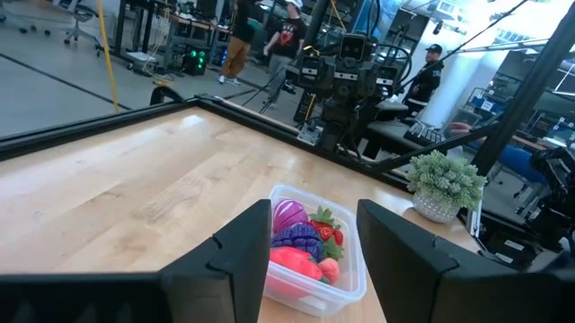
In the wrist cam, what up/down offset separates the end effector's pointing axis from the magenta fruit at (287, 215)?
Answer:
down by 5 inches
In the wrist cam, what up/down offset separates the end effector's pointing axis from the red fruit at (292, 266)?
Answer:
down by 5 inches
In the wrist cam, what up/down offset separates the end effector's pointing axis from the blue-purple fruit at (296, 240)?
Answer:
down by 5 inches
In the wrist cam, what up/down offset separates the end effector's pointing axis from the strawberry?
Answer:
down by 6 inches
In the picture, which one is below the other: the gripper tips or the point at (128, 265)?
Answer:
the point at (128, 265)
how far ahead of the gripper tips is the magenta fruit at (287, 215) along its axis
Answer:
9 inches
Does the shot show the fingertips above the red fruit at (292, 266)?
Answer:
yes
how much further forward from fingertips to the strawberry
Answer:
8 inches
